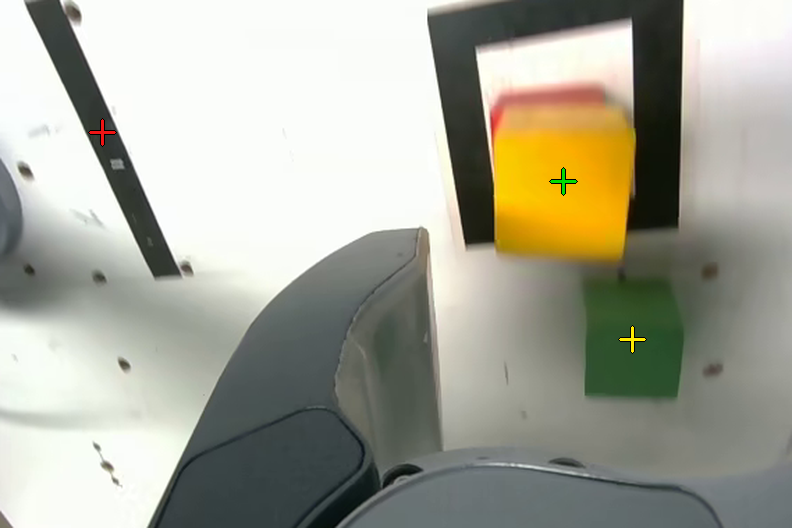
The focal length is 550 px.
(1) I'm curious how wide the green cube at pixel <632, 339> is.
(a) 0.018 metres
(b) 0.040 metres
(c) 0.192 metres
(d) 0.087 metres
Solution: (b) 0.040 metres
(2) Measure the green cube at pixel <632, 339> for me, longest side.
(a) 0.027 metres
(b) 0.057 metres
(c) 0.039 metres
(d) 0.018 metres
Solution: (b) 0.057 metres
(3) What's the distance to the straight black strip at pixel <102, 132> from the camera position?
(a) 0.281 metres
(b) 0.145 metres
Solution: (a) 0.281 metres
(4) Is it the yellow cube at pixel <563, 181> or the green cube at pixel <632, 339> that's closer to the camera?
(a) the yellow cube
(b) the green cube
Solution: (a) the yellow cube
